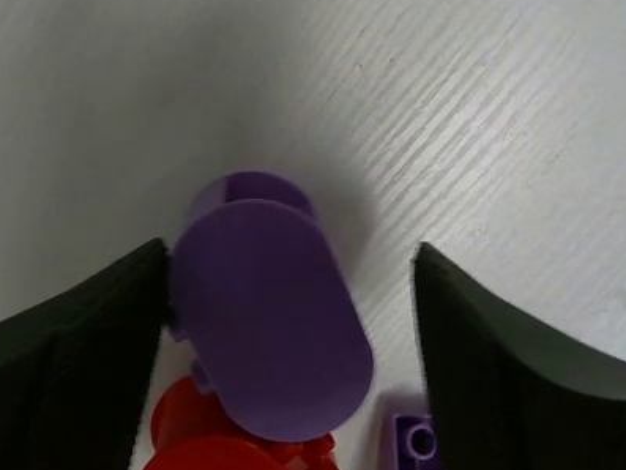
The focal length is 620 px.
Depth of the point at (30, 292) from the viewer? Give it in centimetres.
16.9
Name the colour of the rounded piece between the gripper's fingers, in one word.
Purple
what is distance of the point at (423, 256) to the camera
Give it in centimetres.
13.8
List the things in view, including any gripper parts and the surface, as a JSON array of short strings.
["rounded purple plastic piece", "red plastic piece", "purple plastic piece with a round hole", "two black gripper fingers", "pale grey surface"]
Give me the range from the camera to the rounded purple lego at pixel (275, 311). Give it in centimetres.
14.3
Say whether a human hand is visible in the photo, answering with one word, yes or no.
No
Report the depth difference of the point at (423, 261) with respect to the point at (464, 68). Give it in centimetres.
-2.4
